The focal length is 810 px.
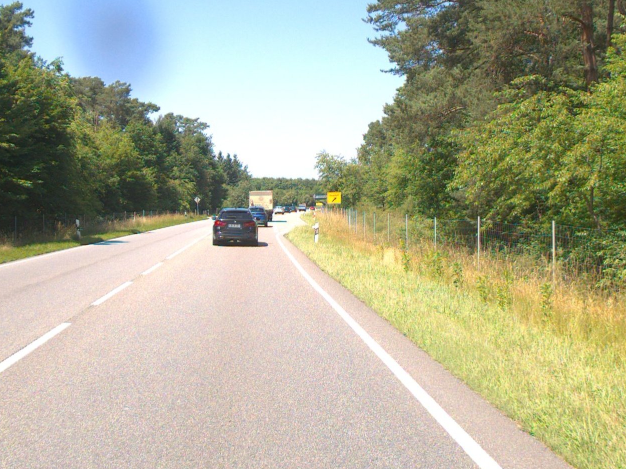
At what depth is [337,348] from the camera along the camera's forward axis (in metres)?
8.96

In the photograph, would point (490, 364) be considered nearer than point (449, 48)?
Yes

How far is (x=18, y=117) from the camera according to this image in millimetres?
33041

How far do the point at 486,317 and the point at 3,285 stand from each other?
9304 mm

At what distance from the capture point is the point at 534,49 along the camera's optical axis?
27871 mm

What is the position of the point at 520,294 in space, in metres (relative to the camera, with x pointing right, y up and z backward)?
(2.97, -0.81, -11.82)

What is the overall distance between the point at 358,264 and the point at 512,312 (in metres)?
9.51

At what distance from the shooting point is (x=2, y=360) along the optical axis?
781 cm

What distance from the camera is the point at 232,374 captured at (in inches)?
296

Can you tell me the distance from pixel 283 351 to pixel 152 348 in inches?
56.3

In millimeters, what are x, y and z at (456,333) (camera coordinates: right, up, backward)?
(1610, -1056, -9240)

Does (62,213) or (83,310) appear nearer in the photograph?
(83,310)

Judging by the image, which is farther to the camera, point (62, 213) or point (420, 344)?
point (62, 213)

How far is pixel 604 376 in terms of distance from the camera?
7.33 meters

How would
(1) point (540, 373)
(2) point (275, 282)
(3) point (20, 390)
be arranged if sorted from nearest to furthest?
(3) point (20, 390) → (1) point (540, 373) → (2) point (275, 282)

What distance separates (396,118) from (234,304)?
842 inches

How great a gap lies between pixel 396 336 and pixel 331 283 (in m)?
6.92

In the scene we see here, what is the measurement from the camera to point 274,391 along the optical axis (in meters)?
6.98

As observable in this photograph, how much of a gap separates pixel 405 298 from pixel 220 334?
11.6 feet

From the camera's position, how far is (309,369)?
7885mm

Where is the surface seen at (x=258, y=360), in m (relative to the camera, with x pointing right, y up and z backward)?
(-0.56, -1.23, -8.29)

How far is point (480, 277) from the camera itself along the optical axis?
44.8ft

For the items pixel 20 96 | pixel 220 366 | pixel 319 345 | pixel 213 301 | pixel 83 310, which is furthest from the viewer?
pixel 20 96
